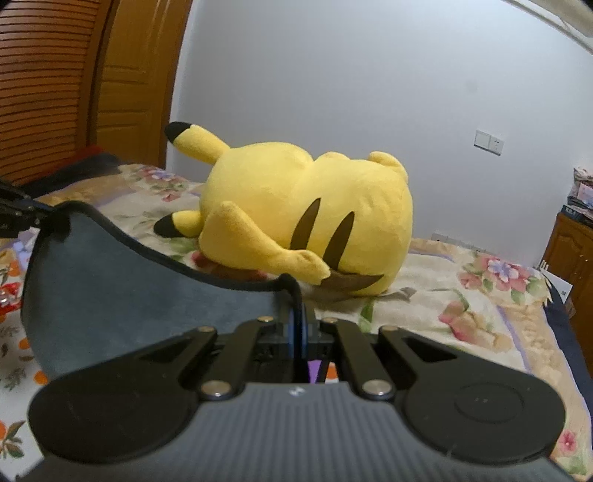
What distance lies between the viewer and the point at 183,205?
0.707 meters

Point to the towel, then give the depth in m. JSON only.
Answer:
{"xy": [122, 297], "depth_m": 0.163}

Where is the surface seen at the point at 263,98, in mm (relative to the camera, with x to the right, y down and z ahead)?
(-200, -851, 1443)

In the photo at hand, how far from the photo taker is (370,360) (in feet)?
0.224

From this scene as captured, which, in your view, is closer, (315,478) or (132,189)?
(315,478)

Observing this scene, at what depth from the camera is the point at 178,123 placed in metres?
0.494

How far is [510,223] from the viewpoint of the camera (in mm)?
1208

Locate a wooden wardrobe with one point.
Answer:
(74, 93)

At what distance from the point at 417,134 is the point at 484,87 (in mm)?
510

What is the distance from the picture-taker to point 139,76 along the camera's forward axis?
1.246 metres

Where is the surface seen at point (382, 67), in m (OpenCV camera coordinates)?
(0.448, -0.931, 1.184)

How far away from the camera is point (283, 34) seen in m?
1.262

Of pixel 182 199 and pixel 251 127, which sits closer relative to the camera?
pixel 182 199

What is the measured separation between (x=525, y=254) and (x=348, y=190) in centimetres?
151.8

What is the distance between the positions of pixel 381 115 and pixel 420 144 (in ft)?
0.818

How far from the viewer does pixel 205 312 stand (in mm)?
169

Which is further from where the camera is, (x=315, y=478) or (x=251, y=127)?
(x=251, y=127)

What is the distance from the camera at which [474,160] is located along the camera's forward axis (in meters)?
1.187

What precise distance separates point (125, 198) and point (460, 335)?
838 millimetres
